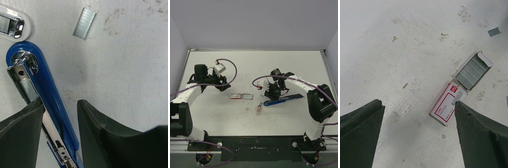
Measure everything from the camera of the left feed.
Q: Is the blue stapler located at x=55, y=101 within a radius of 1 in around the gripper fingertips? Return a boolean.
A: True
